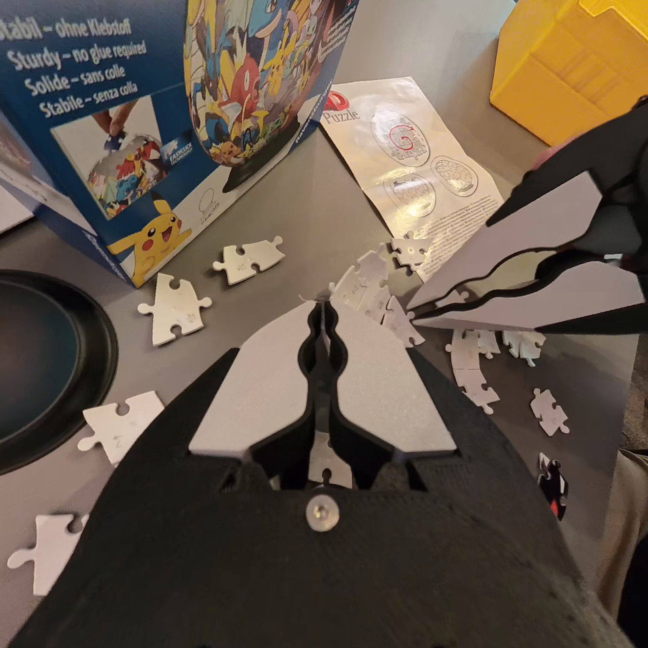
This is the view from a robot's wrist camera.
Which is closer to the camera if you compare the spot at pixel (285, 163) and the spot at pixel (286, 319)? the spot at pixel (286, 319)
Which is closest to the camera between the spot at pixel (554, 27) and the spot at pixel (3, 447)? the spot at pixel (3, 447)
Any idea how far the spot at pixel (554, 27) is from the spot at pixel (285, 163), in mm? 299mm
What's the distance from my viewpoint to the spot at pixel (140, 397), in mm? 132mm
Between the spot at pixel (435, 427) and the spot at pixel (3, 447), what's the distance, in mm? 161mm
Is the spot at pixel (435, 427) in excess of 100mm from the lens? no
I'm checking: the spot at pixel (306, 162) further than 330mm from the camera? no
